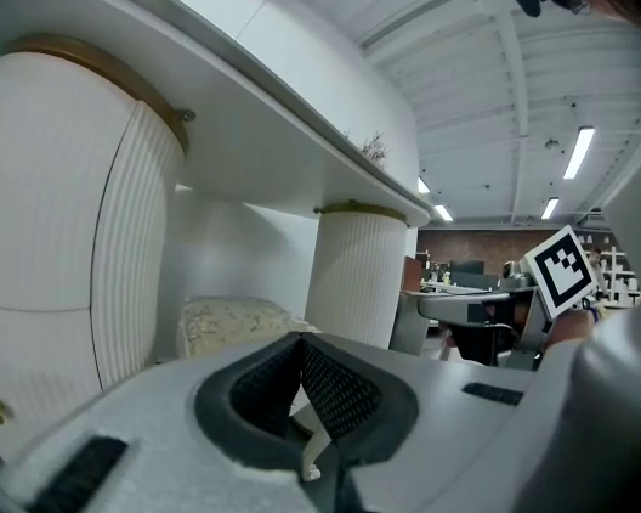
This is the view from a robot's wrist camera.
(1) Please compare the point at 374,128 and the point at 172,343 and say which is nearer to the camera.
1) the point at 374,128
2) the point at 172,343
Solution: 2) the point at 172,343
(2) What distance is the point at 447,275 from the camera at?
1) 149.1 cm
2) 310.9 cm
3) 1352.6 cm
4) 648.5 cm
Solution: 2) 310.9 cm
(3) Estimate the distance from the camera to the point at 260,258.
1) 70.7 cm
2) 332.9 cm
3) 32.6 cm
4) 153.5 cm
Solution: 1) 70.7 cm
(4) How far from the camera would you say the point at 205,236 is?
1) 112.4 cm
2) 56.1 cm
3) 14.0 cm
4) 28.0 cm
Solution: 2) 56.1 cm
